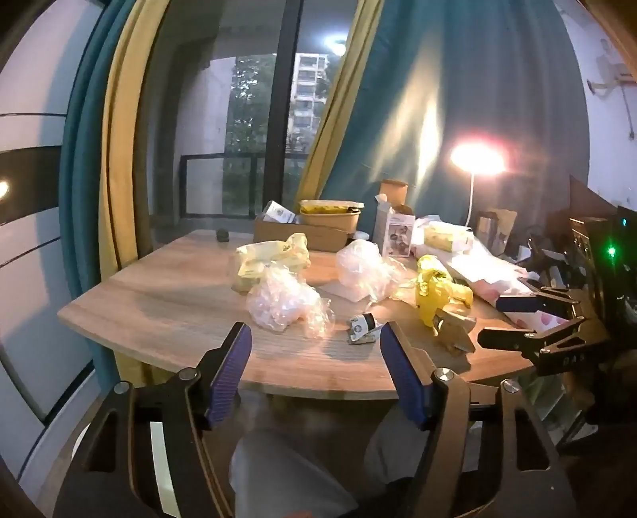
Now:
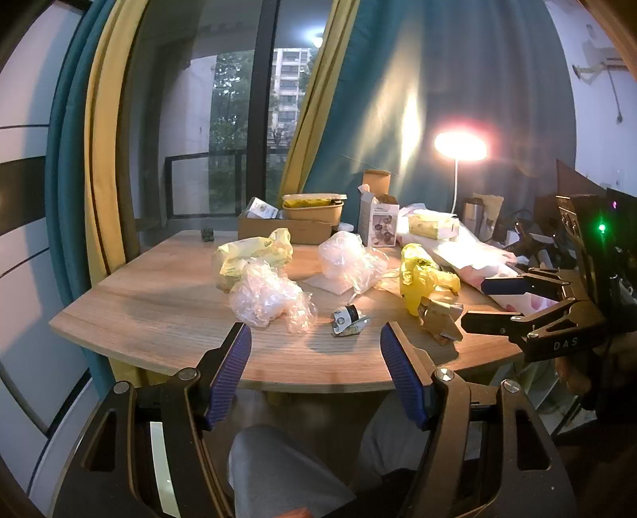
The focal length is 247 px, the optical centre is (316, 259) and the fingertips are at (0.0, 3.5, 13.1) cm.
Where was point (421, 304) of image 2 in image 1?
[436, 315]
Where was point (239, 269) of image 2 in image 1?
[258, 271]
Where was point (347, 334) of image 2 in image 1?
[364, 341]
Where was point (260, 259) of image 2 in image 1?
[280, 263]
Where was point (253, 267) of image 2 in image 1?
[272, 270]
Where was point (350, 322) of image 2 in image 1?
[367, 330]
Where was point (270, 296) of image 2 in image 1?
[289, 301]
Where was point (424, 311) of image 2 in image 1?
[439, 322]
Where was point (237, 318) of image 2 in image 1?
[253, 321]
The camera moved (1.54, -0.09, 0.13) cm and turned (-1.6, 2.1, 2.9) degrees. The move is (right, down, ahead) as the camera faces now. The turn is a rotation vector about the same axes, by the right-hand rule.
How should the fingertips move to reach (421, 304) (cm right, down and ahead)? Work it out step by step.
Same point in image 1: (436, 315)
Lens distortion: too large to triangulate
Estimated depth ≈ 33.0 cm
Right of the camera ≈ 15.3 cm
Down from the camera ≈ 6.5 cm
From the fingertips = (right, down, depth) - fingertips = (15.3, 6.5, 33.0) - (0.0, 3.5, 13.1) = (15.3, 3.0, 19.9) cm
Between the fingers? no
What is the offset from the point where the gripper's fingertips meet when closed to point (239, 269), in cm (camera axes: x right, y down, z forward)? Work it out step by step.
Same point in image 1: (258, 271)
Lens distortion: too large to triangulate
Estimated depth ≈ 35.3 cm
Right of the camera ≈ -11.3 cm
Down from the camera ≈ 1.4 cm
From the fingertips = (right, down, depth) - fingertips = (-11.3, 1.4, 35.3) - (0.0, 3.5, 13.1) = (-11.3, -2.1, 22.2) cm
Between the fingers? no
